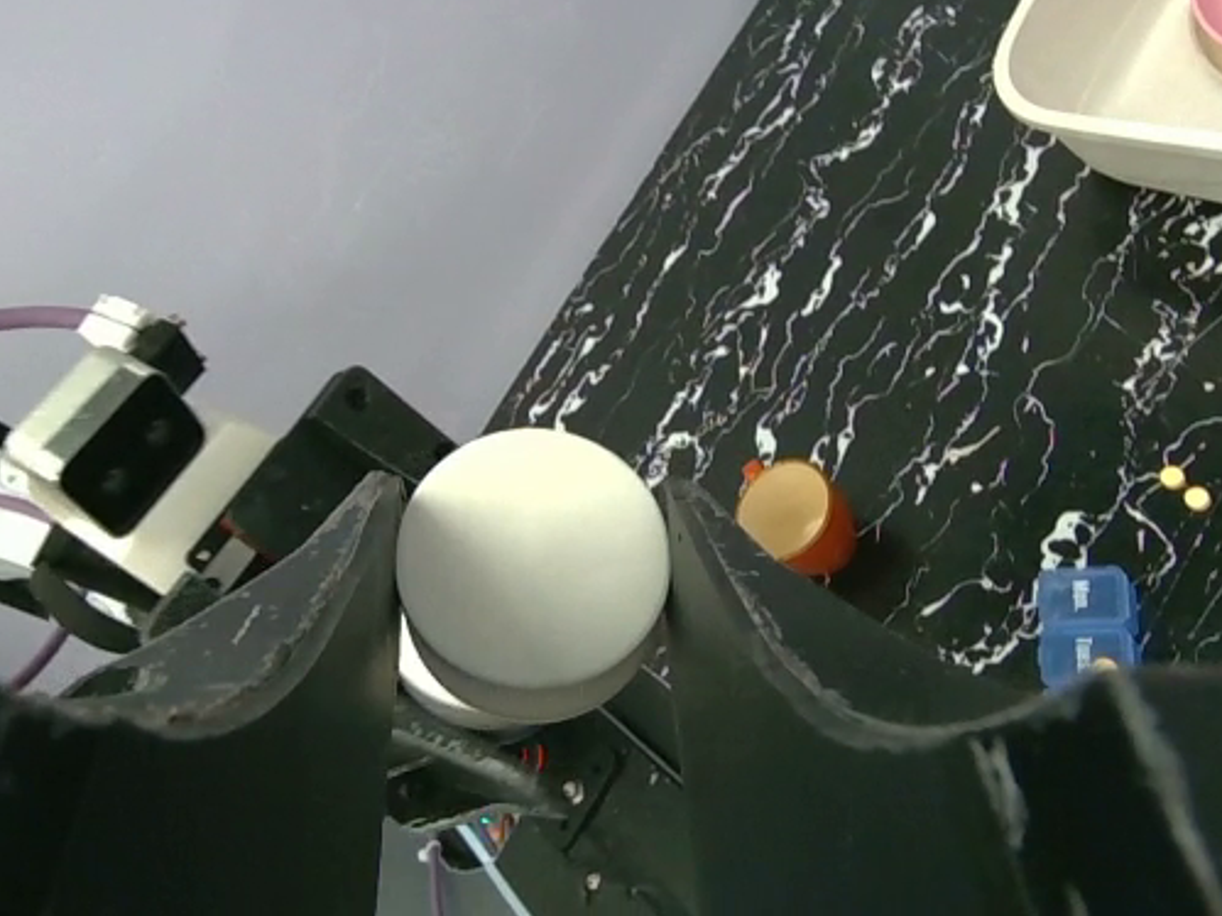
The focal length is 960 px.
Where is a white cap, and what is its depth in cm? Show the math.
Position in the image: (539, 579)
Endpoints: (533, 429), (533, 723)
Apparent size = 723 - 429 = 294 px
Physical size: about 4.0 cm
Depth = focal length * physical size / apparent size = 960 * 4.0 / 294 = 13.1 cm
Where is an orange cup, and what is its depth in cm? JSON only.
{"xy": [799, 513], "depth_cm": 55.6}
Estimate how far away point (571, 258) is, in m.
0.964
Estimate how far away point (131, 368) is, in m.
0.271
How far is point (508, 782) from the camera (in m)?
0.240
